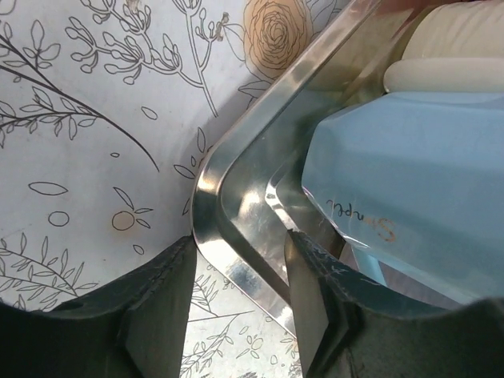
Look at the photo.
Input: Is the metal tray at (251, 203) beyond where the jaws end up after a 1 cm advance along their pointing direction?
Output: Yes.
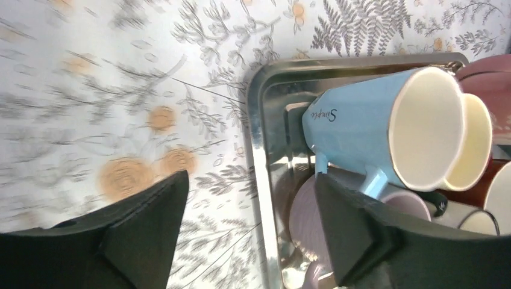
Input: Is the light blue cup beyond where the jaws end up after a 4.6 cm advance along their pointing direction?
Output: No.
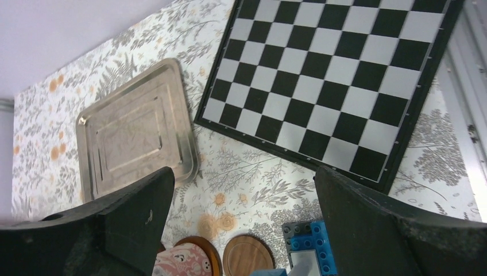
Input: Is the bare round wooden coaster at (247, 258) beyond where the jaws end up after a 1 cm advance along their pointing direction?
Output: Yes.
